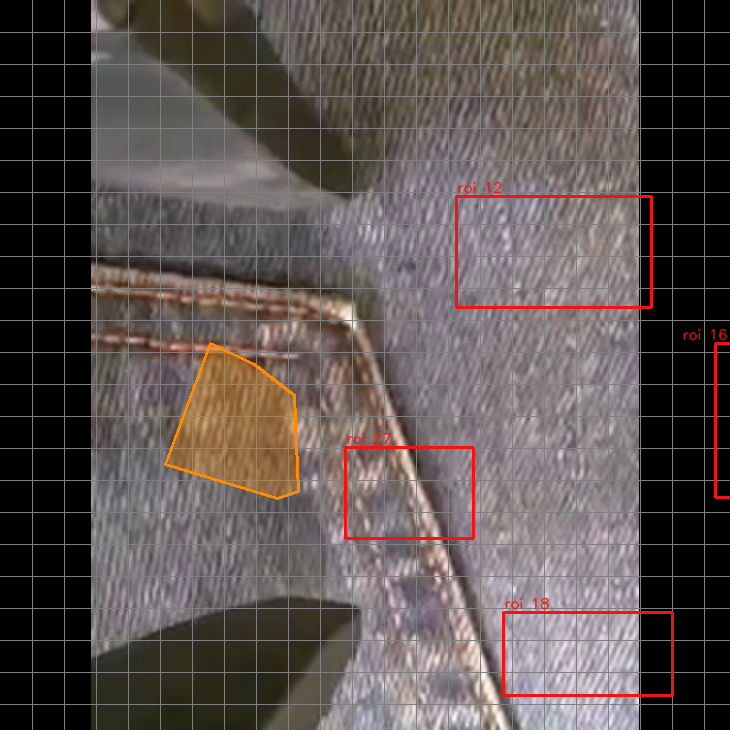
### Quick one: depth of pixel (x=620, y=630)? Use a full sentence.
Relative to the camera, pixel (x=620, y=630) sits at a depth of 11.8 cm.

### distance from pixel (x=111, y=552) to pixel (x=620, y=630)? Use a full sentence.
The vector from pixel (x=111, y=552) to pixel (x=620, y=630) has a length of 7.0 cm.

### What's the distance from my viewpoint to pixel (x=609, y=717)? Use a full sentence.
The depth of pixel (x=609, y=717) is 12.1 cm.

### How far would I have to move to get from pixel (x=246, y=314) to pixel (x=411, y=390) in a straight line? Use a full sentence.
Measured in 3D, the distance from pixel (x=246, y=314) to pixel (x=411, y=390) is 2.3 cm.

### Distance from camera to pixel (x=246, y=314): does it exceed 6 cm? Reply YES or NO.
YES

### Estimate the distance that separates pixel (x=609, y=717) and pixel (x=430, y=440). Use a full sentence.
A string stretched from pixel (x=609, y=717) to pixel (x=430, y=440) would measure 4.5 cm.

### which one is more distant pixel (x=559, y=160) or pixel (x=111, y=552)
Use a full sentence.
From the camera's viewpoint, the farther of pixel (x=559, y=160) and pixel (x=111, y=552) is pixel (x=111, y=552).

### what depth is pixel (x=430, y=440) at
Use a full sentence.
Pixel (x=430, y=440) has a depth from the camera of 11.7 cm.

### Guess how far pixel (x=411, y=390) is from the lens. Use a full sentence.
Along the camera's viewing axis, pixel (x=411, y=390) is 11.7 cm out.

